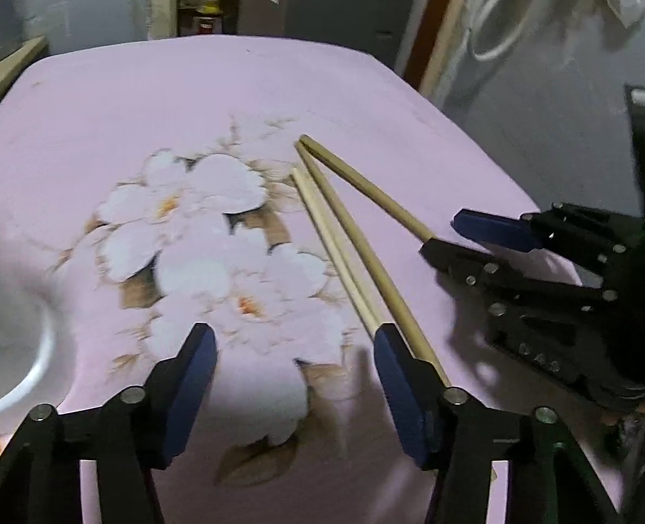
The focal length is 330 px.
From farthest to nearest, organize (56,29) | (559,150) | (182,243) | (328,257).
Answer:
(559,150), (56,29), (328,257), (182,243)

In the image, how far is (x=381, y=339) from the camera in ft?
0.370

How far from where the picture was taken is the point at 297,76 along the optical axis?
0.290m

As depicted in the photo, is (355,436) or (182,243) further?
(182,243)

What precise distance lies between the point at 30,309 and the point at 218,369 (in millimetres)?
81

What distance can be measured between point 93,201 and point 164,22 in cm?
53.3

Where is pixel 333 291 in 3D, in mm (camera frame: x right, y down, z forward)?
(6, 14, 163)

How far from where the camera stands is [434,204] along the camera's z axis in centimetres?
21.6

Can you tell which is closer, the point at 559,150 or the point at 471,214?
the point at 471,214

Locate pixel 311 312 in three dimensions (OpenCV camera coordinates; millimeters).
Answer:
(-5, 24, 153)

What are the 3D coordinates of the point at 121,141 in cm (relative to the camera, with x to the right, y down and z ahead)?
(-13.8, -8.3, 18.9)

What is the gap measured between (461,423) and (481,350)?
0.105 metres

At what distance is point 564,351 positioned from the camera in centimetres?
9.9

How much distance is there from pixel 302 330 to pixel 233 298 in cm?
3.4

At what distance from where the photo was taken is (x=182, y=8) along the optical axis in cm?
122.3

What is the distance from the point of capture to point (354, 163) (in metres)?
0.224

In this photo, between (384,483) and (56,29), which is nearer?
(384,483)

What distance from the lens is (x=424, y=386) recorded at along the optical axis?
0.084m

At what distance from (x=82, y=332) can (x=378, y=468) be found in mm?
140

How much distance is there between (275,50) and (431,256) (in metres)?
0.296

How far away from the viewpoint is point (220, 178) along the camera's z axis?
18.6cm

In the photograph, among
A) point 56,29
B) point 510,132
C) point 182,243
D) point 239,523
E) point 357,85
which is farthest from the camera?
point 510,132

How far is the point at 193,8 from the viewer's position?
125.0cm
